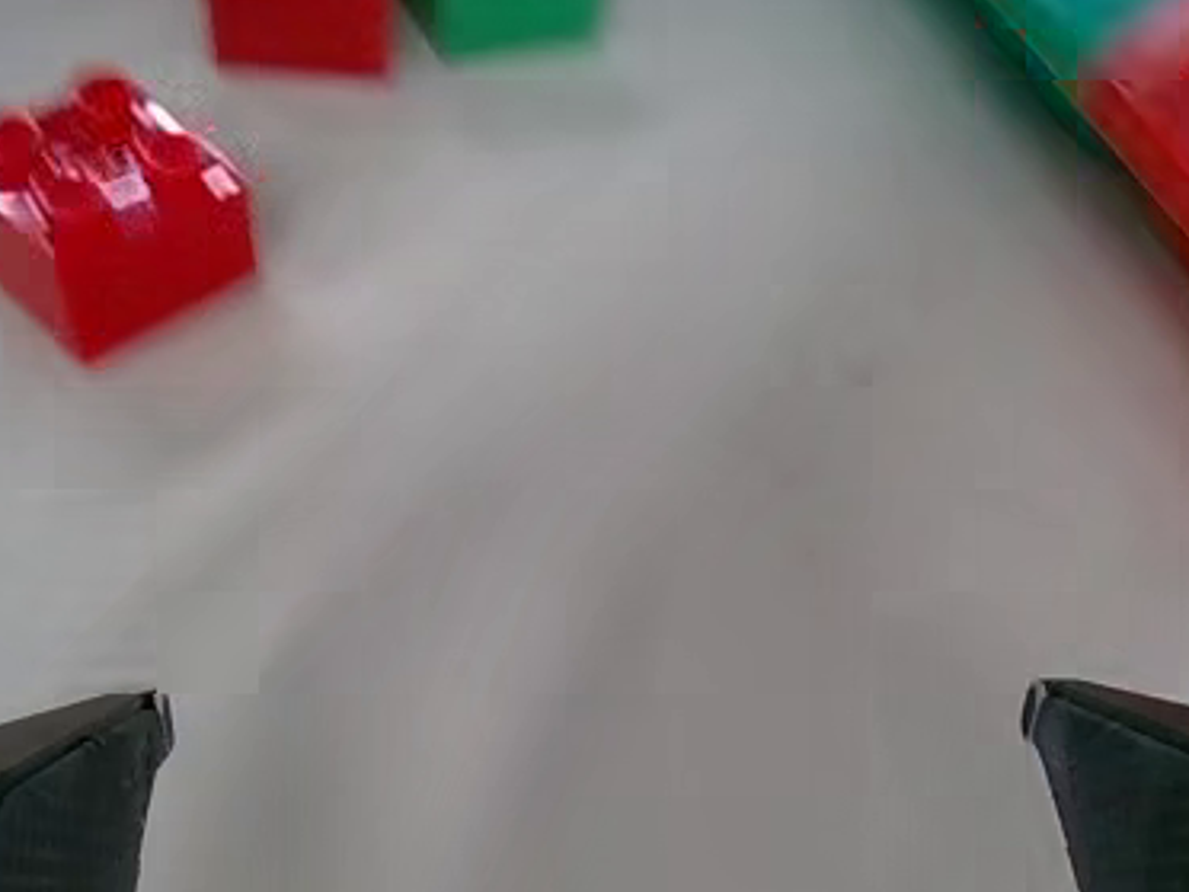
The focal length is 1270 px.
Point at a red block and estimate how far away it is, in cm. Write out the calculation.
Position in the image: (100, 212)
Edge pixels: (47, 108), (161, 318)
Apparent span = √((161 - 47)² + (318 - 108)²) = 239 px
True span ≈ 3.4 cm
Depth = focal length × true span / apparent span = 1270 × 3.4 / 239 = 18.1 cm
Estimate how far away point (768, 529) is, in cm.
18.5
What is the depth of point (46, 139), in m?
0.185
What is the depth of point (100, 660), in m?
0.163
